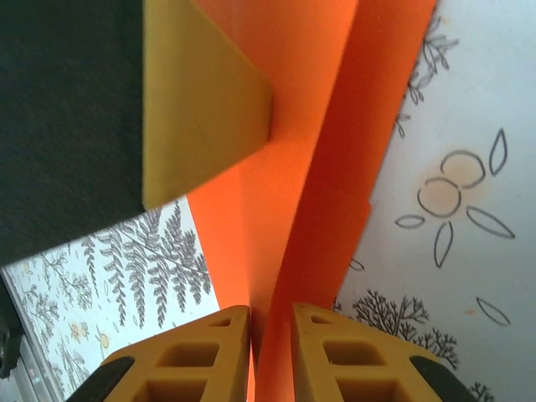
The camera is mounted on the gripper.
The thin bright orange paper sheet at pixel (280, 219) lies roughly 29 mm from the fingertips.
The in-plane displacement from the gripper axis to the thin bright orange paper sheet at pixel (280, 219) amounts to 3 mm to the right and 25 mm up.
